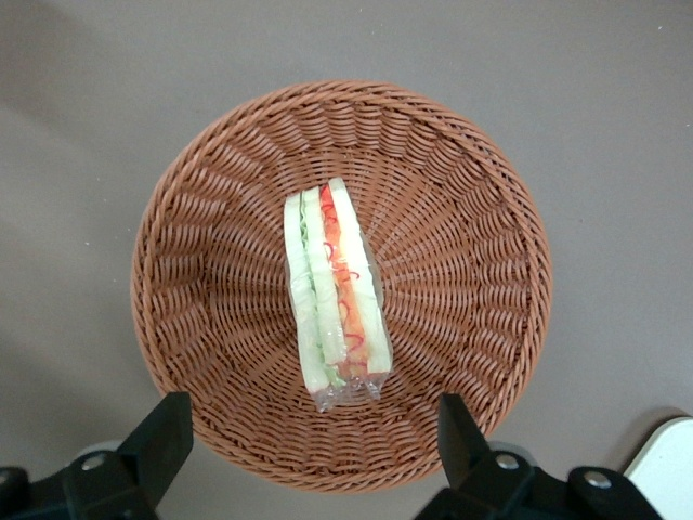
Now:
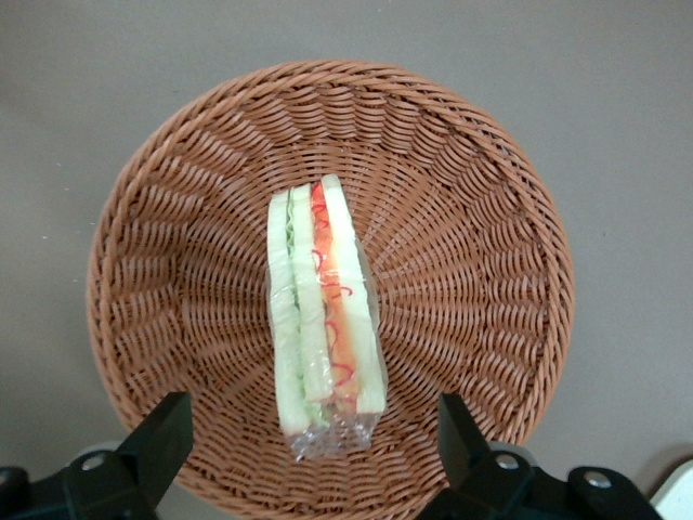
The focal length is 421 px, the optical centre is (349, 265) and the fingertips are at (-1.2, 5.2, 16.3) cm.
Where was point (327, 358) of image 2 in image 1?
[341, 329]
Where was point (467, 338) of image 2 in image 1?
[462, 317]
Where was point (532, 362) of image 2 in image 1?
[518, 334]
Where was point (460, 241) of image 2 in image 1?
[452, 231]
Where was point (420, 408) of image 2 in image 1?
[423, 382]
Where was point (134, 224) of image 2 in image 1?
[169, 227]
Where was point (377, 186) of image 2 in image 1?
[377, 187]
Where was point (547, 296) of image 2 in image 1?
[528, 275]
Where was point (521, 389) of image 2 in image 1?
[510, 358]
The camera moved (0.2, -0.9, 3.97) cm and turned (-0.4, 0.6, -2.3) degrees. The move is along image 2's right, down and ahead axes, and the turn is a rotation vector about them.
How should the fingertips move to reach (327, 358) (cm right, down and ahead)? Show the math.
Match in image 1: (341, 329)
Lens distortion: small
Without the rotation = (341, 329) rotated by (0.4, -0.6, 2.3) degrees = (334, 326)
Disparity in y = 326 - 358 = -32 px
Pixels from centre = 326 - 265 = 61 px
Depth = (focal length * move down - pixels from centre * move ahead) / disparity = (421 * (-0.9) - 61 * 3.97) / (-32) = (-378.9 - 242.17) / (-32) = -621.07 / (-32) = 19.4 cm
Right of the camera = (x - centre x) * depth / focal length = (327 - 349) * 19.4 / 421 = -1.0 cm
Down from the camera = (y - centre y) * depth / focal length = (358 - 265) * 19.4 / 421 = 4.3 cm
Offset = (right, down, depth) - fingertips = (-1.0, 4.3, 19.4) - (-1.2, 5.2, 16.3) = (0.2, -0.9, 3.1) cm
If I closed now, would that point be between the fingertips? no
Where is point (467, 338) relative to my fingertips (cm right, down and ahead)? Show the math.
Match in image 1: (462, 317)
Lens distortion: small
Without the rotation = (462, 317) rotated by (0.4, -0.6, 2.3) degrees = (455, 318)
Disparity in y = 318 - 338 = -20 px
Pixels from centre = 318 - 265 = 53 px
Depth = (focal length * move down - pixels from centre * move ahead) / disparity = (421 * (-0.9) - 53 * 3.97) / (-20) = (-378.9 - 210.41) / (-20) = -589.31 / (-20) = 29.5 cm
Right of the camera = (x - centre x) * depth / focal length = (467 - 349) * 29.5 / 421 = 8.3 cm
Down from the camera = (y - centre y) * depth / focal length = (338 - 265) * 29.5 / 421 = 5.1 cm
Offset = (right, down, depth) - fingertips = (8.3, 5.1, 29.5) - (-1.2, 5.2, 16.3) = (9.5, -0.1, 13.2) cm
If I closed now, would that point be between the fingertips? no
